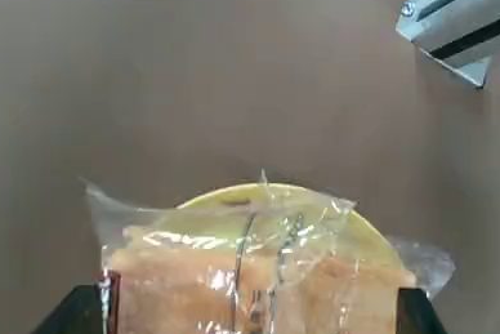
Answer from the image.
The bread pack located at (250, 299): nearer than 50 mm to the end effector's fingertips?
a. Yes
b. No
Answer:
a. Yes
